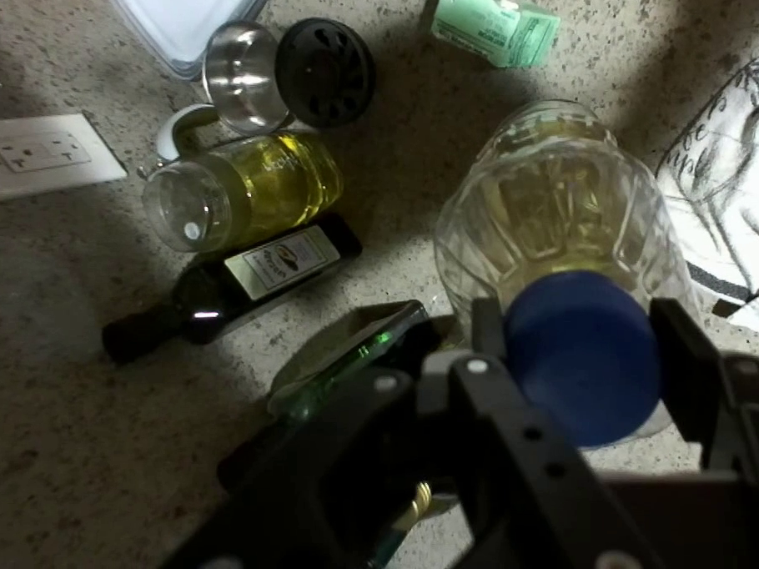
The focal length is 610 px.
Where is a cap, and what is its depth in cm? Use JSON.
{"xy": [581, 370], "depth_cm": 15.4}
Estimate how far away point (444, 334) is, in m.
0.639
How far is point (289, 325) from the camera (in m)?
0.592
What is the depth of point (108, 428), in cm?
42.5
